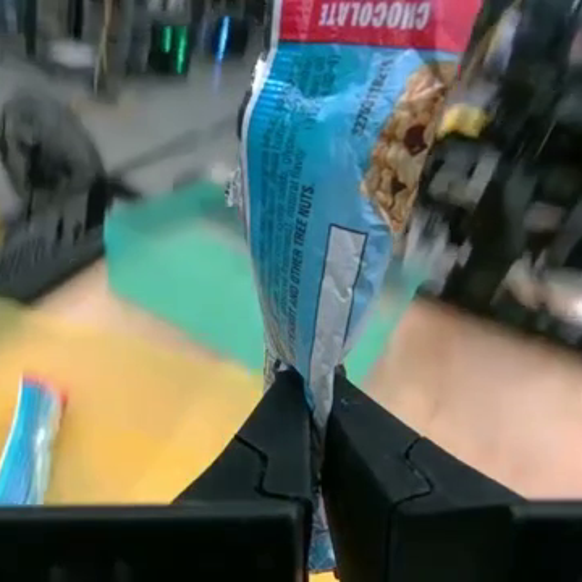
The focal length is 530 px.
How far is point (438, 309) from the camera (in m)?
0.599
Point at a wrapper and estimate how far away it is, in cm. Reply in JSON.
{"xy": [356, 67], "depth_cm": 7.9}
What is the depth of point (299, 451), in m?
0.071
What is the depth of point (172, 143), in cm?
335.6
